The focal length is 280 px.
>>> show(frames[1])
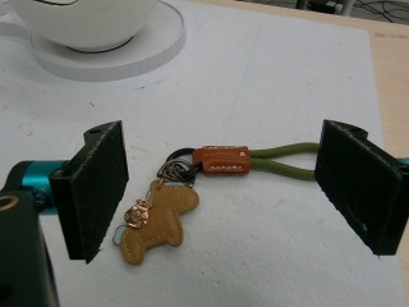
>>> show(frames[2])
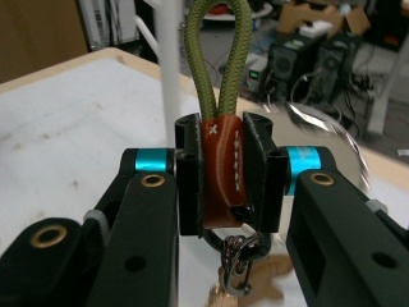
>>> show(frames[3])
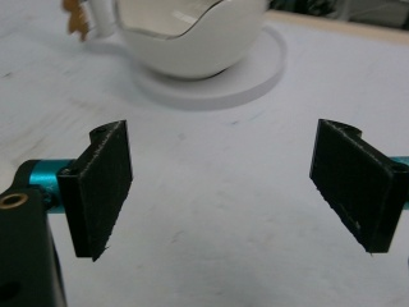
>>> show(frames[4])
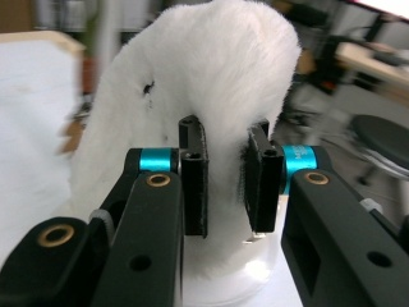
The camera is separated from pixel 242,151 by 10.8 cm.
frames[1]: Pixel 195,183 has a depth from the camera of 18.7 cm.
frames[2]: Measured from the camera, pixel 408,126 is 148.9 cm away.
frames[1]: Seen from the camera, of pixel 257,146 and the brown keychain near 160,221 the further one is pixel 257,146.
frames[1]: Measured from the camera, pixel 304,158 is 20.4 cm away.
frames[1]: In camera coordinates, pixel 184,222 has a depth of 16.9 cm.
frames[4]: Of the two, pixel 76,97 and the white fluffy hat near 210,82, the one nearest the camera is the white fluffy hat near 210,82.
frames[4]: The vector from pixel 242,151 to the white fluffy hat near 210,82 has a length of 2.9 cm.
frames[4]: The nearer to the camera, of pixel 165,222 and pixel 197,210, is pixel 165,222.
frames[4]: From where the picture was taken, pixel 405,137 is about 89.4 cm away.
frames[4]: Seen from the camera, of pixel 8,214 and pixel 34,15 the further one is pixel 34,15.
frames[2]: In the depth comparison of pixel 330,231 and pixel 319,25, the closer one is pixel 330,231.
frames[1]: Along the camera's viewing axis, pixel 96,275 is 14.8 cm out.
